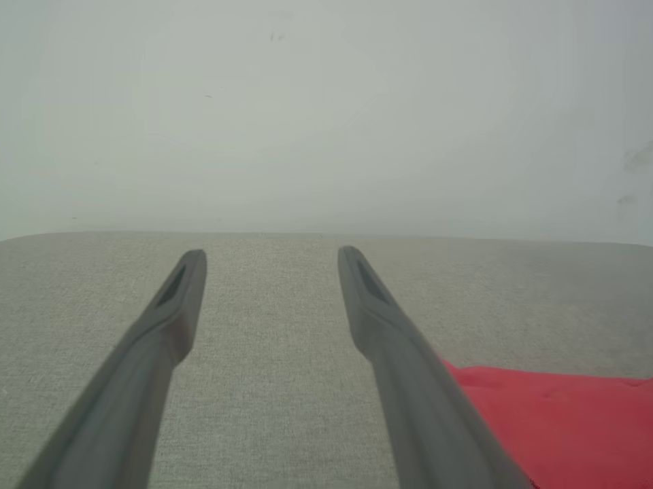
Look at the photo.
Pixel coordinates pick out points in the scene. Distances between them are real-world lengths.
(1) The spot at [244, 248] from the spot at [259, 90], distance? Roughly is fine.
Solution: About 0.28 m.
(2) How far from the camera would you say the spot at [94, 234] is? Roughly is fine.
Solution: I'd say 0.43 m.
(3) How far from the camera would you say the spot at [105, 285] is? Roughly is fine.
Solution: 0.32 m from the camera.
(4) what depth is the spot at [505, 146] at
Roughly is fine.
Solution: Close to 0.65 m.
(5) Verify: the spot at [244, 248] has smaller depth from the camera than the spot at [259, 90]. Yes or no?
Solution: Yes.
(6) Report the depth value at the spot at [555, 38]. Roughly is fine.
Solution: 0.57 m, roughly.
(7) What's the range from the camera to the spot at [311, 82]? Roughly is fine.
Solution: I'd say 0.54 m.
